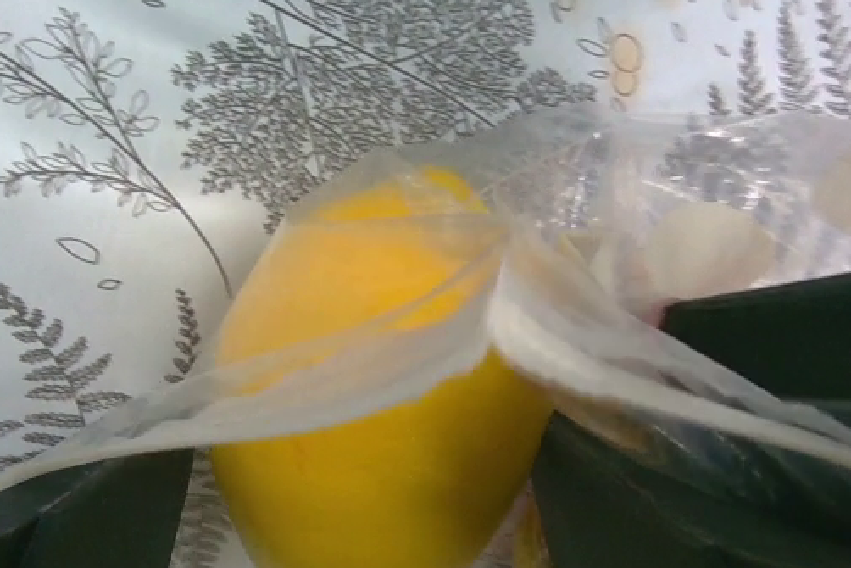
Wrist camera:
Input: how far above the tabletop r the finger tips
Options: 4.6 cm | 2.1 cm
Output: 2.1 cm
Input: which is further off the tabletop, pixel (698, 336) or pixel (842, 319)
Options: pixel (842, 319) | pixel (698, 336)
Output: pixel (842, 319)
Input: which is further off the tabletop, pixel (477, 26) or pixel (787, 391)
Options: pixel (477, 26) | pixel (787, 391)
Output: pixel (787, 391)
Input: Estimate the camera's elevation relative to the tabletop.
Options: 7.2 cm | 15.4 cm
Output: 15.4 cm
